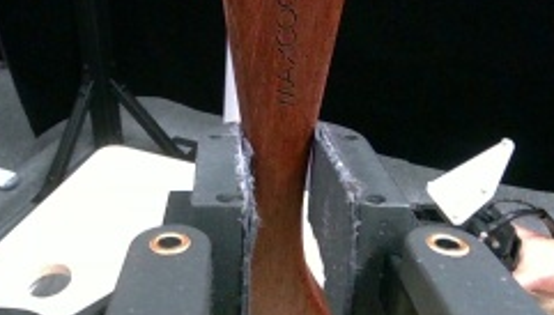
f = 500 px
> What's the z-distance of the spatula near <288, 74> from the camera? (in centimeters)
The camera is 9.6 cm from the spatula near <288, 74>.
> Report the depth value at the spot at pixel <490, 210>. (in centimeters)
Roughly 44.6 cm.
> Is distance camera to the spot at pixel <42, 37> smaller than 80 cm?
no
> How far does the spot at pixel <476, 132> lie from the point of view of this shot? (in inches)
It's about 55.3 in away.
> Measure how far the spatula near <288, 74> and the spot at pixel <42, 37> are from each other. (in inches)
It comes to 61.7 in.
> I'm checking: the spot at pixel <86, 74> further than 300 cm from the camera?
no
